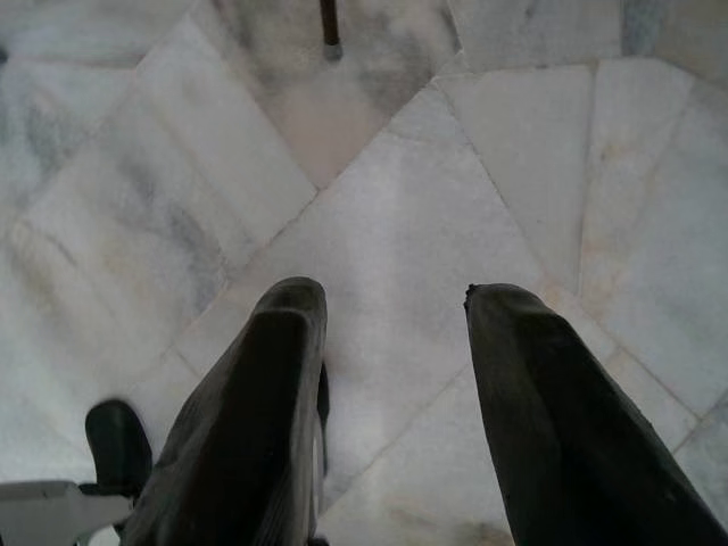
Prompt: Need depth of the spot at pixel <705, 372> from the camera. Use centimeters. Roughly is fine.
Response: About 68 cm.

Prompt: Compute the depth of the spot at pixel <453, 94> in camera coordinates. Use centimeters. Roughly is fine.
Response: About 67 cm.

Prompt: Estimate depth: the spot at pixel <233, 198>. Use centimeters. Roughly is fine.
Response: About 65 cm.

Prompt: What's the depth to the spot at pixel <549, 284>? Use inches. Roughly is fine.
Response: About 26 in.

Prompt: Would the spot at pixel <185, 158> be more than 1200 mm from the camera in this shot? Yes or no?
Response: No.

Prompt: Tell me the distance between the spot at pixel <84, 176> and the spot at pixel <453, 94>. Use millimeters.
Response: About 546 mm.

